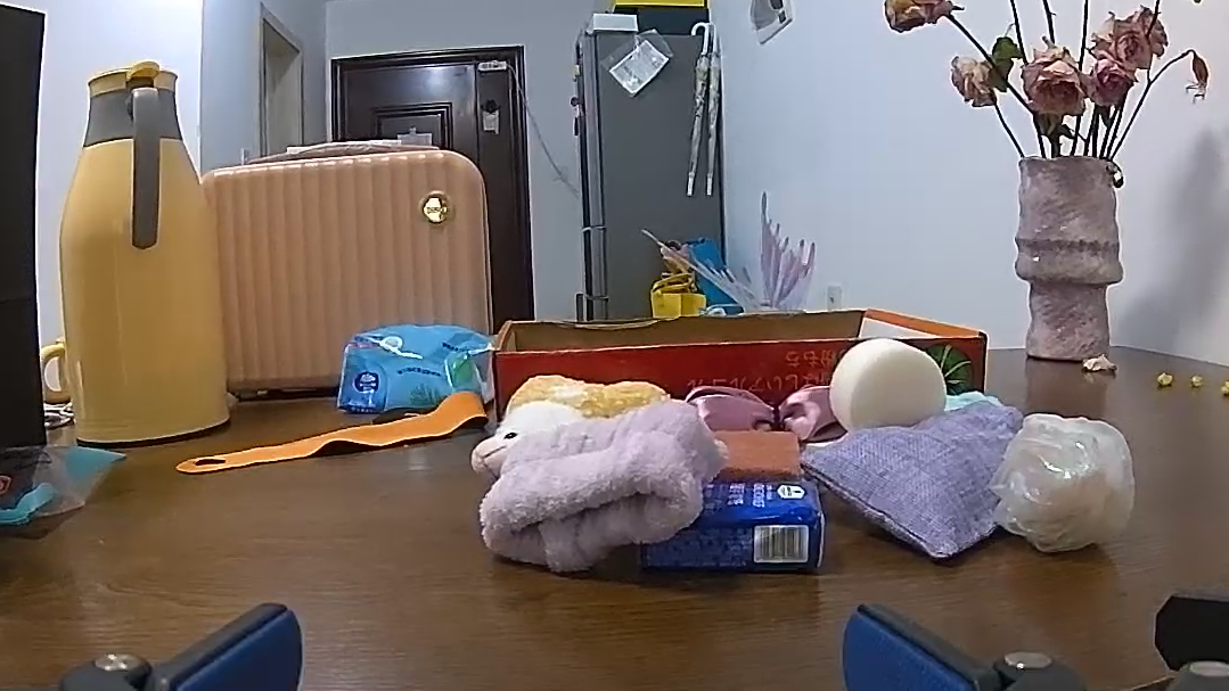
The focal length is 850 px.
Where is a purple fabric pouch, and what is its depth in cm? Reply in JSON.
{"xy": [916, 475], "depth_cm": 36.1}
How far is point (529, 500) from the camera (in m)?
0.341
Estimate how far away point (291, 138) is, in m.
4.187
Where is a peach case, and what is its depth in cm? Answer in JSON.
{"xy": [352, 270], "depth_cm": 80.1}
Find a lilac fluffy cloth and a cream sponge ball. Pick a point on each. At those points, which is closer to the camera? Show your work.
Lilac fluffy cloth: pixel (597, 492), depth: about 32.3 cm
Cream sponge ball: pixel (887, 386), depth: about 43.2 cm
Depths: 32.3 < 43.2
Closer to the camera: lilac fluffy cloth
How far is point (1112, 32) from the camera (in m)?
0.716
